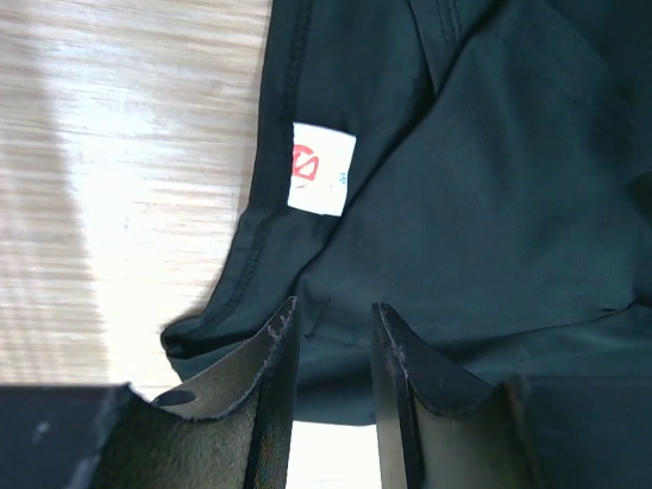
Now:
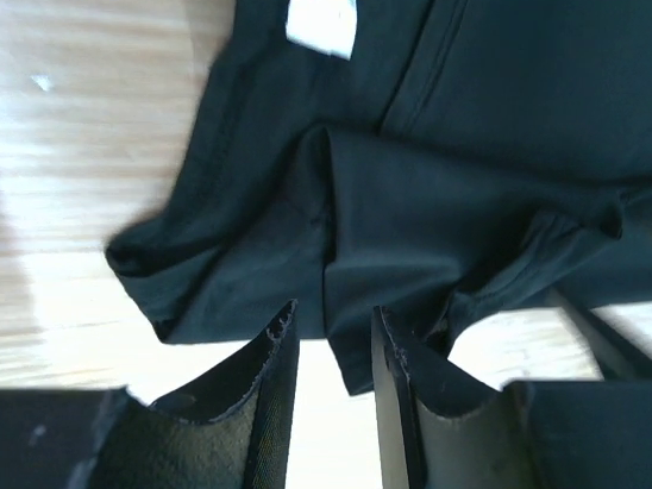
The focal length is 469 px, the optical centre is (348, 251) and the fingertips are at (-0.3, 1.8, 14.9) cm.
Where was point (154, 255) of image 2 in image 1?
[195, 342]
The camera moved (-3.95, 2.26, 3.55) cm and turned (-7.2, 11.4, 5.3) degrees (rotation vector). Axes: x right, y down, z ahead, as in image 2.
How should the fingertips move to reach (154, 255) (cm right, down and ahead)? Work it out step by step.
Same point in image 1: (195, 342)
Lens distortion: small
Corrected for the turn = (195, 342) rotated by (7.2, -11.4, -5.3) degrees = (95, 306)
Disparity in x = 95 - 154 = -59 px
Pixels from centre = 95 - 348 = -253 px
Depth = (focal length * move right - pixels from centre * move ahead) / disparity = (469 * (-3.95) - (-253) * 3.55) / (-59) = (-1852.55 - (-898.15)) / (-59) = -954.4 / (-59) = 16.2 cm
Right of the camera = (x - centre x) * depth / focal length = (154 - 348) * 16.2 / 469 = -6.7 cm
Down from the camera = (y - centre y) * depth / focal length = (255 - 251) * 16.2 / 469 = 0.1 cm
Offset = (right, down, depth) - fingertips = (-6.7, 0.1, 16.2) - (-0.3, 1.8, 14.9) = (-6.4, -1.7, 1.3) cm
Is that point where the fingertips would close? no
